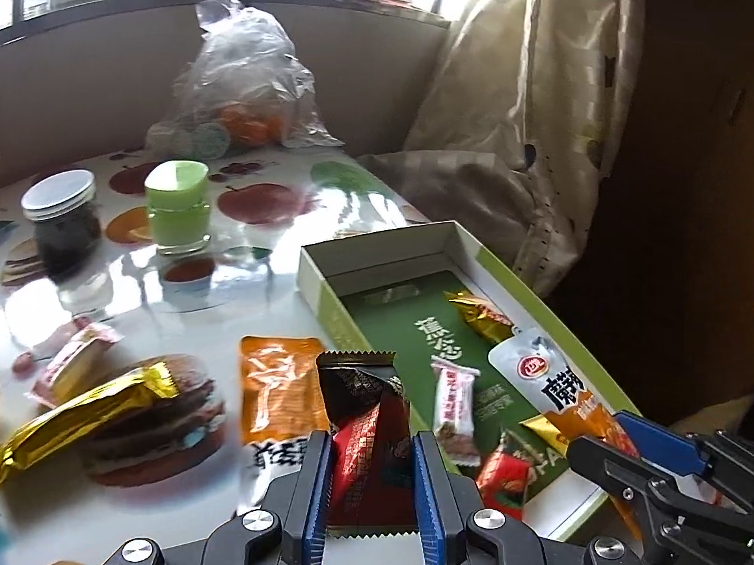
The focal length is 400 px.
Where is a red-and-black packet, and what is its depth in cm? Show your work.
Location: (372, 482)
Edge pixels: (360, 352), (373, 532)
Span in pixels = √((373 − 360)² + (532 − 352)²) = 180 px
True span ≈ 5.5 cm
Distance = focal length × true span ÷ span in pixels = 400 × 5.5 ÷ 180 = 12.2 cm
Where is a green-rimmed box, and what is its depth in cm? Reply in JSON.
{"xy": [343, 268], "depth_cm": 30.1}
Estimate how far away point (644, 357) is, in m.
0.79
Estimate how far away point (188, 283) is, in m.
0.28
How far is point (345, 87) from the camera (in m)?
0.57
